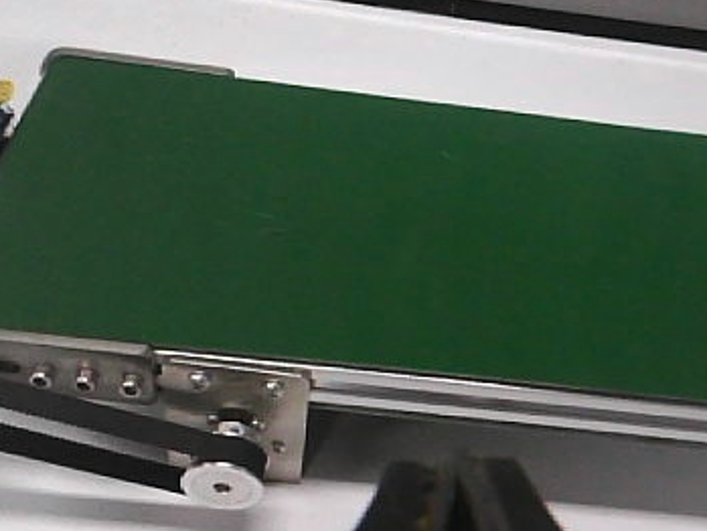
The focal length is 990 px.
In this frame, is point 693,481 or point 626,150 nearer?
point 693,481

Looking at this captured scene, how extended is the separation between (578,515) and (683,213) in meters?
0.130

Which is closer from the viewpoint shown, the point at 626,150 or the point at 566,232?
the point at 566,232

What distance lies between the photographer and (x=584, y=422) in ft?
1.123

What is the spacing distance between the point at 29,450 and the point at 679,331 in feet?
0.759

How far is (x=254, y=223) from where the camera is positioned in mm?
380

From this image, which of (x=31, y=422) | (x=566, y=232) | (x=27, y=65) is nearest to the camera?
(x=31, y=422)

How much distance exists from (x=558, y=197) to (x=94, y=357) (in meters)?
0.189

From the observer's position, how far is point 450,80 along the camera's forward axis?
22.20 inches

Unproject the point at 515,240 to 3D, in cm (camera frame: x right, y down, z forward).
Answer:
(6.3, -1.0, 38.2)

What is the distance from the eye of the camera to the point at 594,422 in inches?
13.46

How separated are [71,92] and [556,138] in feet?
0.663

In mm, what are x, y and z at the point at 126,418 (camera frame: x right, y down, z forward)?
(-74, 50, 333)

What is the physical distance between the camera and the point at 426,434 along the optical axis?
0.402 m

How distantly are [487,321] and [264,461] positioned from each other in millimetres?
92

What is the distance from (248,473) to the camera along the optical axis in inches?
13.37

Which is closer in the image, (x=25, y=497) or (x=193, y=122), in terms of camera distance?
(x=25, y=497)

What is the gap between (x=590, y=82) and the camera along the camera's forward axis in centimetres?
57.2

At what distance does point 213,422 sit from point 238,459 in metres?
0.020

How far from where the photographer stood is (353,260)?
37.0 cm

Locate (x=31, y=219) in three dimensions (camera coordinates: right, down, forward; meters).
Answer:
(-0.115, -0.016, 0.374)

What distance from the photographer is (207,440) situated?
1.112 ft

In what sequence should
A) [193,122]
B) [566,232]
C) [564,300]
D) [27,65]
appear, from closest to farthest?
[564,300], [566,232], [193,122], [27,65]
